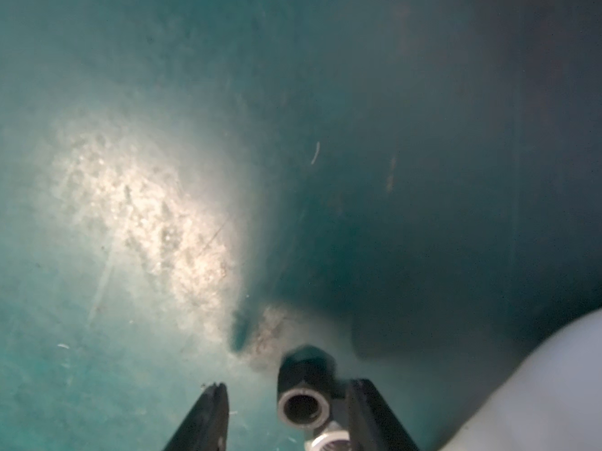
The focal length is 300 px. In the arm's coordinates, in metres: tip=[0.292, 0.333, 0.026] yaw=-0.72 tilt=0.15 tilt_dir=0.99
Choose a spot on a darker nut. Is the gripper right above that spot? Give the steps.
Darker nut: pixel (304, 404)
Where the gripper would land: (280, 403)
Error right in the picture ≈ 0.008 m
Error up in the picture ≈ -0.003 m
Picture right, in the arm's axes = (cos(yaw), sin(yaw)) = (cos(-0.72), sin(-0.72)) = (0.752, -0.659)
Picture up, in the arm's axes = (-sin(yaw), cos(yaw)) = (0.659, 0.752)
Move = error right * picture right + error up * picture up = 0.008 * (0.752, -0.659) + (-0.003) * (0.659, 0.752) = (0.004, -0.008) m
Goal = tip + move = (0.292, 0.333) + (0.004, -0.008) = (0.296, 0.325) m
Distance to move = sqrt(0.004^2 + (-0.008)^2) = 0.009 m
Lined up (within 0.02 m)? 0.009 < 0.02, so yes
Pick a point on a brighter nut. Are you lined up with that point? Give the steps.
Brighter nut: pixel (332, 450)
Where the gripper would land: (280, 403)
Error right in the picture ≈ 0.018 m
Error up in the picture ≈ -0.020 m
Picture right, in the arm's axes = (cos(yaw), sin(yaw)) = (cos(-0.72), sin(-0.72)) = (0.752, -0.659)
Picture up, in the arm's axes = (-sin(yaw), cos(yaw)) = (0.659, 0.752)
Move = error right * picture right + error up * picture up = 0.018 * (0.752, -0.659) + (-0.020) * (0.659, 0.752) = (0.000, -0.027) m
Goal = tip + move = (0.292, 0.333) + (0.000, -0.027) = (0.292, 0.306) m
Distance to move = sqrt(0.000^2 + (-0.027)^2) = 0.027 m
Lined up (within 0.02 m)? 0.027 >= 0.02, so no
